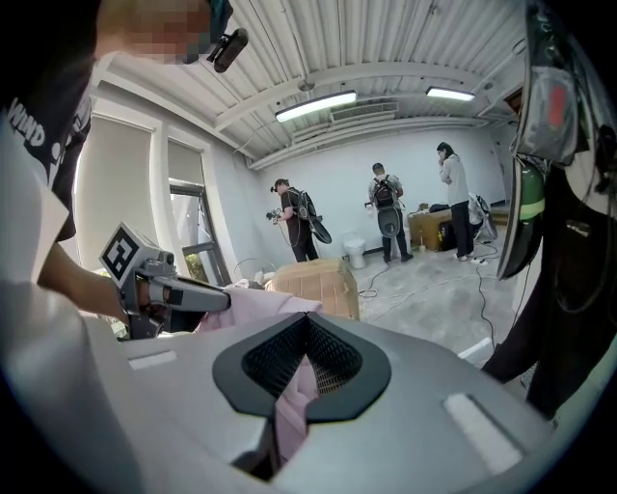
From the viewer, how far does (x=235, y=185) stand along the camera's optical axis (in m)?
2.255

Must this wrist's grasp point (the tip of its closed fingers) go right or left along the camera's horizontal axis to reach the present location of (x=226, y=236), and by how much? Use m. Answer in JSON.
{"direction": "left", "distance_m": 1.158}

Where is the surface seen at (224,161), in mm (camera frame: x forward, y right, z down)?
(2011, -1389, -1334)

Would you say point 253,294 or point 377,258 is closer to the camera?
point 253,294

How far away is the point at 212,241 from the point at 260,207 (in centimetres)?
136.3

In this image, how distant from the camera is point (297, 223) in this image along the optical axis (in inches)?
78.05

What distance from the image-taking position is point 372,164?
105.84 inches

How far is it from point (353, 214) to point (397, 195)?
105.9 centimetres

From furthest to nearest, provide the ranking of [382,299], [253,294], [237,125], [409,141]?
[409,141] > [237,125] > [382,299] > [253,294]

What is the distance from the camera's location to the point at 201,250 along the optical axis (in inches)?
66.82

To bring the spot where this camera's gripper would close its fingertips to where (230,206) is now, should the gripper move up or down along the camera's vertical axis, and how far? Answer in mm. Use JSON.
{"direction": "up", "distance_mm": 604}

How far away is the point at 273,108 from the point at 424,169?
3.154 meters

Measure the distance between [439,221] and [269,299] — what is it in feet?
9.256

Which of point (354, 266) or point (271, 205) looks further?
point (271, 205)

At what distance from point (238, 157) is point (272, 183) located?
36.26 inches

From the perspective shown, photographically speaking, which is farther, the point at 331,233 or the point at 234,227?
the point at 331,233

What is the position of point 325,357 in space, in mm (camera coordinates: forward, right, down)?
(79, 10, 73)

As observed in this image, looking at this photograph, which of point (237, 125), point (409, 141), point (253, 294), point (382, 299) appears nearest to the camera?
point (253, 294)

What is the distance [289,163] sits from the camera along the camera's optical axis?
2.989 m

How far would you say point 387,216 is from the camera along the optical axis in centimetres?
200.6

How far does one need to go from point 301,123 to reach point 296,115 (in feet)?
2.504

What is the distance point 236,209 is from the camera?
85.45 inches

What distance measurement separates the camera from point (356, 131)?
7.587 ft

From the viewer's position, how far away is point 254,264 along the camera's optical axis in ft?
7.599

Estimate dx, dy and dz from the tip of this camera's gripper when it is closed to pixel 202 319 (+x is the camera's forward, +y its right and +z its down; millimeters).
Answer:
(63, -147, 59)

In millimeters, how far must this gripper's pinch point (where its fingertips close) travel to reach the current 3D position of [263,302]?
88

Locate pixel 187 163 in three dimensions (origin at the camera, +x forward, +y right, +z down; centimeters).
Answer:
(150.9, -166.7, -109.2)
